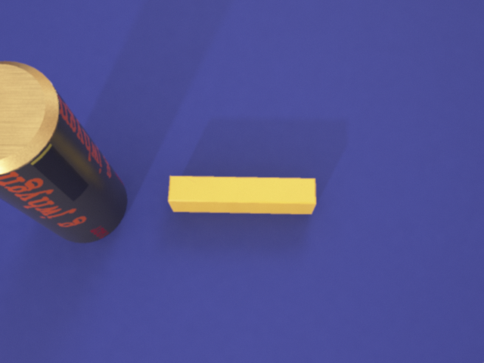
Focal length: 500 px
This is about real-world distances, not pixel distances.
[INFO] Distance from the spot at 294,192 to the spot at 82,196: 12.5 centimeters
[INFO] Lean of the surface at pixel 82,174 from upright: 0°
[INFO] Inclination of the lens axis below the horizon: 71°
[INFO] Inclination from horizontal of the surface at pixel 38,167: 90°
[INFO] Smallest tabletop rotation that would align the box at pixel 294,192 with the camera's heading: 87°
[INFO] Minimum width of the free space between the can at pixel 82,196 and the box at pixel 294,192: 3.0 centimeters
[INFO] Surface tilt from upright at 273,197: 90°
